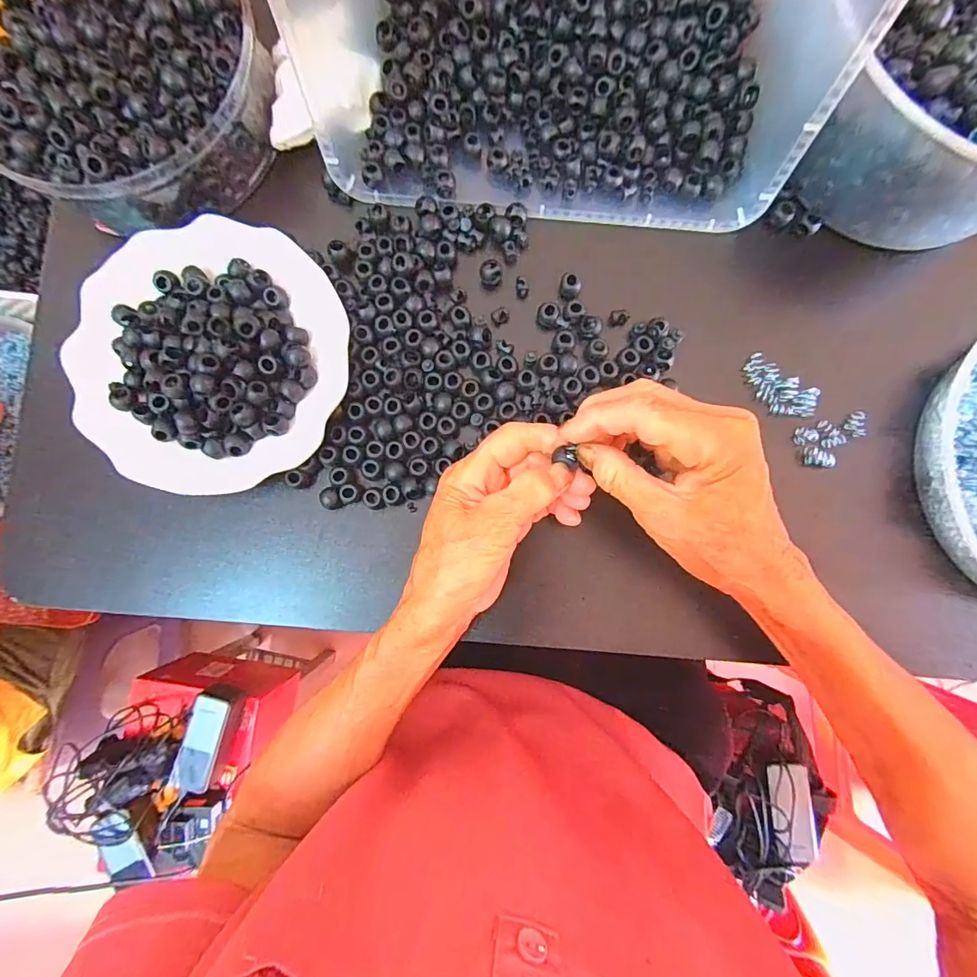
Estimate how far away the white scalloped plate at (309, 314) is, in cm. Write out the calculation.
Edge pixels: (58, 355), (348, 355)
True span ≈ 19.4 cm
Span in pixels = 348 − 58 = 290 px
Focal length ≈ 450 px
Distance = focal length × true span ÷ span in pixels = 450 × 19.4 ÷ 290 = 30.1 cm
